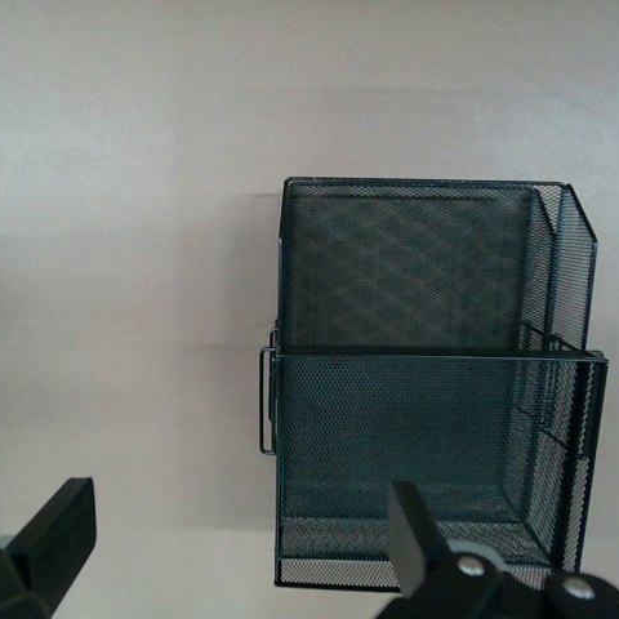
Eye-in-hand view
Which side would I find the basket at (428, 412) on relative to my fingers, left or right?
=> right
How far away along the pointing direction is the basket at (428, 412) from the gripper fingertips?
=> 14.2 inches
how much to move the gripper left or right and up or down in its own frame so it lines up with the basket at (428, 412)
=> right: 6.9 inches, down: 3.5 inches
